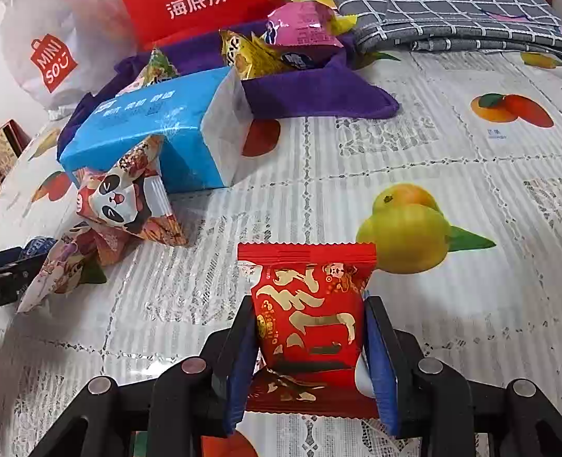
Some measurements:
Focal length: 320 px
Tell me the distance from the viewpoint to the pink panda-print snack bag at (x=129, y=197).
About 7.1 in
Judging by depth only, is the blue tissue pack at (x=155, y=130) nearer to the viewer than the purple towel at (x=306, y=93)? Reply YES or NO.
YES
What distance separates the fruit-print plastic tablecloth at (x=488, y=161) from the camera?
About 7.2 in
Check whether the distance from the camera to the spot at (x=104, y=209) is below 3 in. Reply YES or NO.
NO
